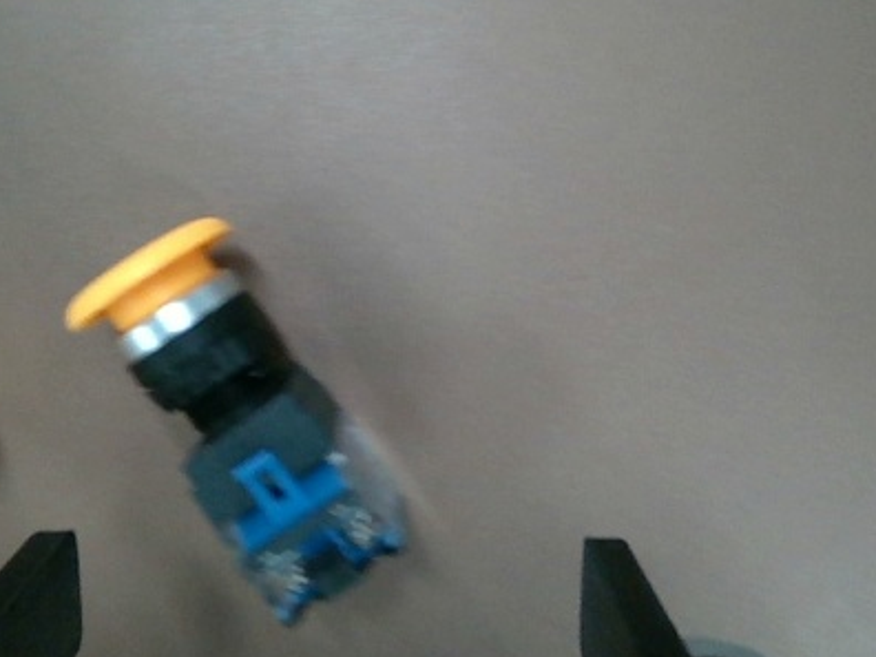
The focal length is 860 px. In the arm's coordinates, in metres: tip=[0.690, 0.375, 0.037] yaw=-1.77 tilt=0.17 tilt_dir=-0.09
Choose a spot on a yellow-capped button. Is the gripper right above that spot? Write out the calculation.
Yellow-capped button: pixel (248, 416)
Spot straight below the gripper: (339, 554)
Gap right in the picture ≈ -0.018 m
Gap up in the picture ≈ 0.026 m
Picture right, in the arm's axes = (cos(yaw), sin(yaw)) = (cos(-1.77), sin(-1.77)) = (-0.198, -0.980)
Picture up, in the arm's axes = (-sin(yaw), cos(yaw)) = (0.980, -0.198)
Move = gap right * picture right + gap up * picture up = -0.018 * (-0.198, -0.980) + 0.026 * (0.980, -0.198) = (0.029, 0.012) m
Target = tip + move = (0.690, 0.375) + (0.029, 0.012) = (0.719, 0.387) m
Length of the move = sqrt(0.029^2 + 0.012^2) = 0.031 m
Lined up (within 0.02 m)? 0.031 >= 0.02, so no
